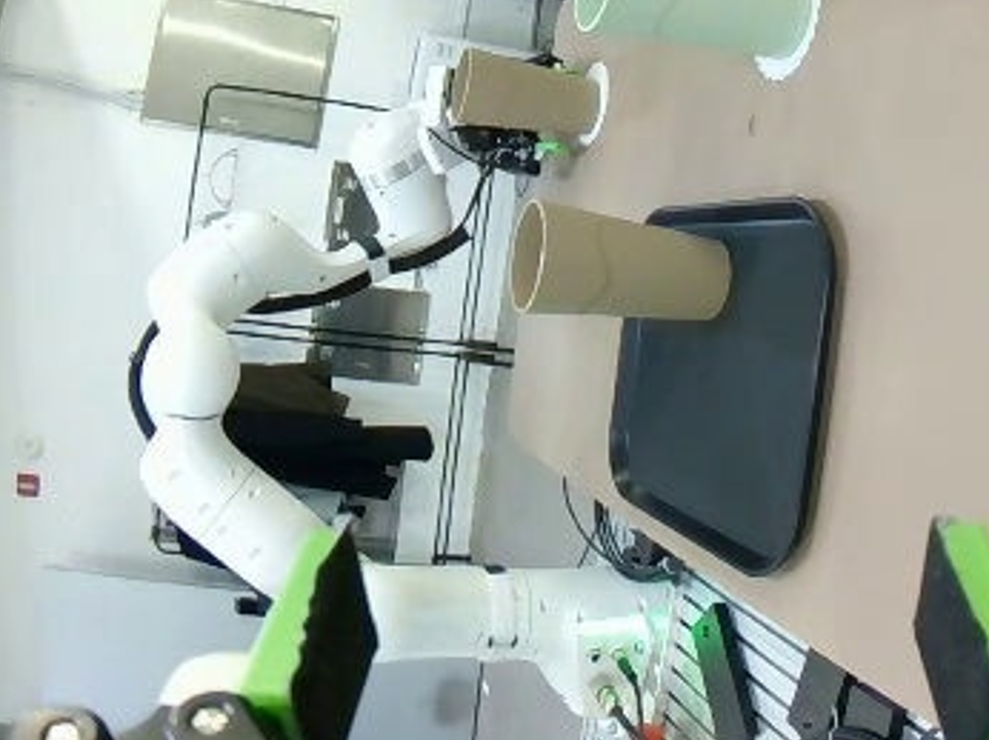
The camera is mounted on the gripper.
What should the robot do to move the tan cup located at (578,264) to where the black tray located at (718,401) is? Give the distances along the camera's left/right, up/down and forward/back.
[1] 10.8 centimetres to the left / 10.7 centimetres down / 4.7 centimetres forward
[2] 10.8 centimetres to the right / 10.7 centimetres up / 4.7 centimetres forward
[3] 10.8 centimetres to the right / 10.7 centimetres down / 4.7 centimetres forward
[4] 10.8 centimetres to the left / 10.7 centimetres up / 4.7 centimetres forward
3
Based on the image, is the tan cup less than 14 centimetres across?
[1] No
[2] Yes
2
